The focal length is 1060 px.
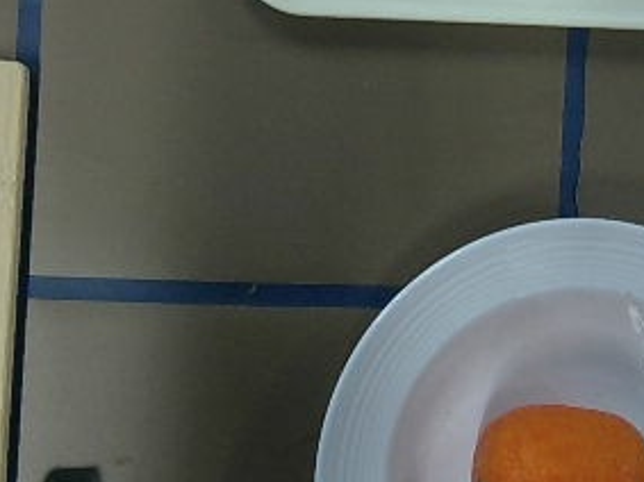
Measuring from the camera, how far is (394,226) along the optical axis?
0.468m

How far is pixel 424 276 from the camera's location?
43.7 centimetres

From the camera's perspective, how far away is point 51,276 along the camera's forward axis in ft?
1.485

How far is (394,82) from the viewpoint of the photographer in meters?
0.463

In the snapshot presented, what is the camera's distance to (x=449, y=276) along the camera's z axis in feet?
1.438

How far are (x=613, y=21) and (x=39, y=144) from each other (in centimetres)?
25.7

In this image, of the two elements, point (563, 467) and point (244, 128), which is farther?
point (244, 128)

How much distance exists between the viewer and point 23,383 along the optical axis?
454 millimetres

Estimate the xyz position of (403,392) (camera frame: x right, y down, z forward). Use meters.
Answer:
(0.034, 0.062, 0.444)

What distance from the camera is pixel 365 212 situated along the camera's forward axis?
0.466m

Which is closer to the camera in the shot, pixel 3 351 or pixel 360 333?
pixel 3 351

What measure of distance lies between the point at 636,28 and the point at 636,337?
5.39 inches

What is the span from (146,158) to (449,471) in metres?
0.190

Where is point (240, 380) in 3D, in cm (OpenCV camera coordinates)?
(-3.6, 6.1, 46.5)

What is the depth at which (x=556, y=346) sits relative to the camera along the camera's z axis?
0.466m

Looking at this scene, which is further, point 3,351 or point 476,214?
point 476,214

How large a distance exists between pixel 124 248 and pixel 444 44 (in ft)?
0.548

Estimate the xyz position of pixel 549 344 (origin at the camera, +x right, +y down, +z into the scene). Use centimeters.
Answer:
(9.9, 4.5, 46.5)

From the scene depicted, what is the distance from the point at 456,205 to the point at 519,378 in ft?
0.264

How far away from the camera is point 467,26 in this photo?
464mm

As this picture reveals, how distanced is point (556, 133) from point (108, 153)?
0.652 ft
